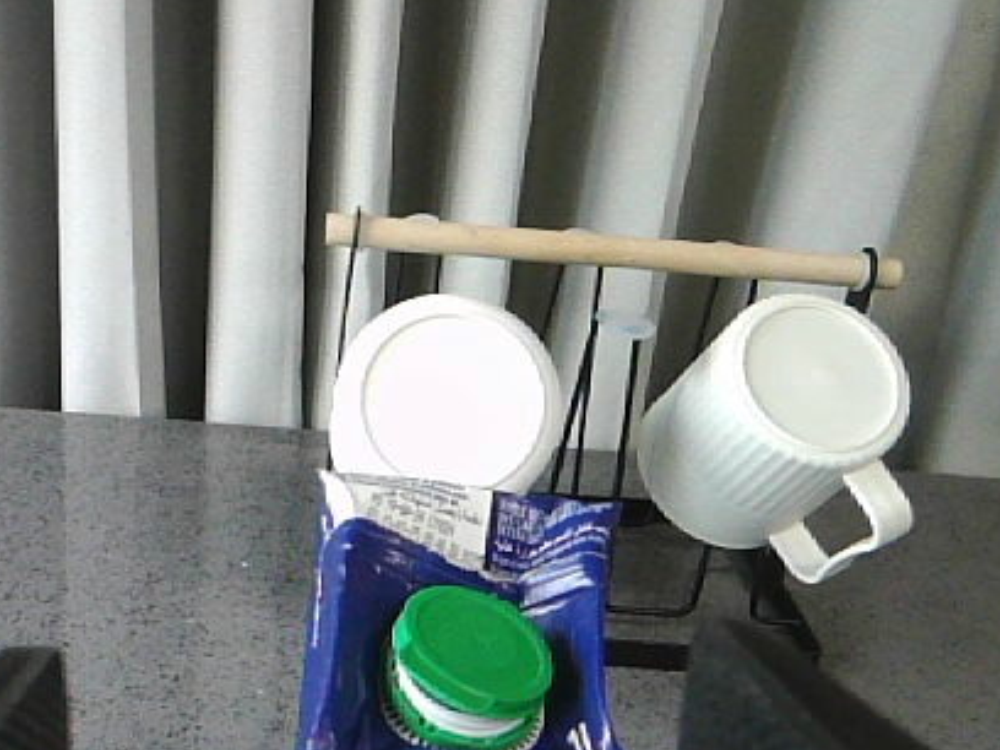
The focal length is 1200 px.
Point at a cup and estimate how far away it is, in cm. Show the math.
Location: (783, 415)
Edges: (709, 542), (893, 348)
Span in the image = sqrt((893 - 709)^2 + (542 - 348)^2) = 267 px
Real span ≈ 11.0 cm
Distance from the camera = focal length * real span / span in the image = 1200 * 11.0 / 267 = 49.4 cm
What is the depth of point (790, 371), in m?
0.462
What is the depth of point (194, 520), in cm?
60.6
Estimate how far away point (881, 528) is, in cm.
45.4
